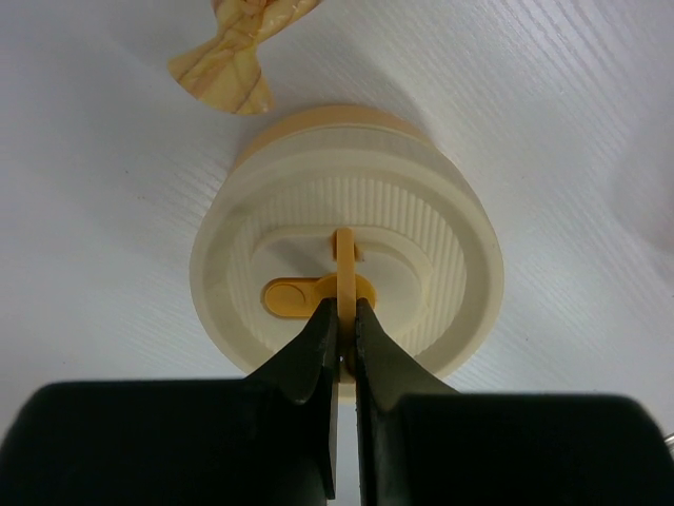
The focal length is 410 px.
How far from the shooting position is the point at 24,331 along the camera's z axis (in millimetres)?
236

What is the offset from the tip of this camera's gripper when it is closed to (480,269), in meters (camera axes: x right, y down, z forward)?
(0.049, -0.013, 0.000)

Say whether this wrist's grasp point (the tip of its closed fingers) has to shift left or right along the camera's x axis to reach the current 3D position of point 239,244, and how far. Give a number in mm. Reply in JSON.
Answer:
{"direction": "left", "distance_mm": 36}

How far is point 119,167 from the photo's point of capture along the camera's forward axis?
0.187 meters

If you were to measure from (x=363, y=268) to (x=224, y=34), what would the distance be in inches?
3.34

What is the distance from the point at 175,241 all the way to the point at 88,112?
69 mm

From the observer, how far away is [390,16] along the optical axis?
16.0 cm

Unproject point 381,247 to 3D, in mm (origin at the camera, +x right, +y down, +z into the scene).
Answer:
(13, -2, 141)

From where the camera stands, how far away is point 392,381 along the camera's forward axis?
0.034 m

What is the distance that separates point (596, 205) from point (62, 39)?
0.840 feet

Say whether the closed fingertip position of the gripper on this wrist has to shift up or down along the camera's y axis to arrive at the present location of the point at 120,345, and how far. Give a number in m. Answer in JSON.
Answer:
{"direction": "down", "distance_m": 0.036}

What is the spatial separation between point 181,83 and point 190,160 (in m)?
0.069

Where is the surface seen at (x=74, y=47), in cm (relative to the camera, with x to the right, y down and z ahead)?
(-10.5, -8.0, 15.9)

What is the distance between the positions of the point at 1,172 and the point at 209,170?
0.093 m

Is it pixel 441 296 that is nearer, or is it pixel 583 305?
pixel 441 296

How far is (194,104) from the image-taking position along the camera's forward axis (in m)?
0.174

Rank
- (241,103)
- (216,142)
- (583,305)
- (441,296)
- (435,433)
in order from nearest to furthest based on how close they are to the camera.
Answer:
(435,433) → (241,103) → (441,296) → (216,142) → (583,305)

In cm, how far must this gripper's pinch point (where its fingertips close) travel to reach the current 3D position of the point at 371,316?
3.1

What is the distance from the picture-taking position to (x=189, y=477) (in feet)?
0.097

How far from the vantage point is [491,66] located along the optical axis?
0.569ft

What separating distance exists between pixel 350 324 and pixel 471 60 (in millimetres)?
125

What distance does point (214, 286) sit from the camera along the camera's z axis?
0.487 ft

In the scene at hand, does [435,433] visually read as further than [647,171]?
No

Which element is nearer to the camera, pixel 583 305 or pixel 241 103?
pixel 241 103

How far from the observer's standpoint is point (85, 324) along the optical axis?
23.6cm

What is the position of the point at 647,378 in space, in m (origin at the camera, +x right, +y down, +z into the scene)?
(0.228, 0.093, 0.304)

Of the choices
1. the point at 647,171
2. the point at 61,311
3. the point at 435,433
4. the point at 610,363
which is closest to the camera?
the point at 435,433
